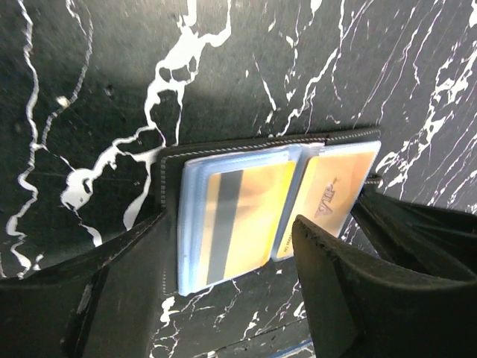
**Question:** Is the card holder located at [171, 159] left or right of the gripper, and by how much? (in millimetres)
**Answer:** left by 26

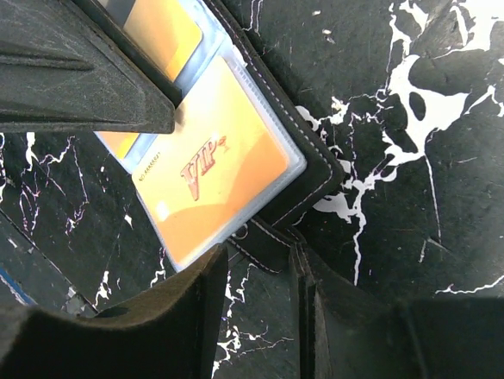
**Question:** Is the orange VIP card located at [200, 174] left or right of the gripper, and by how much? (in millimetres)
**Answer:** left by 24

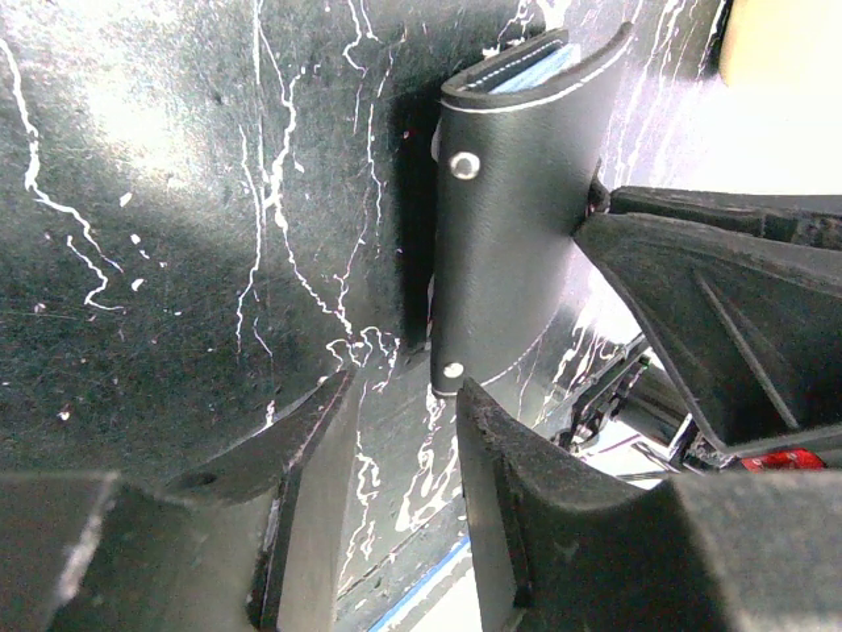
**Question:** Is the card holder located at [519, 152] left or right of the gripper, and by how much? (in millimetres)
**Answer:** right by 27

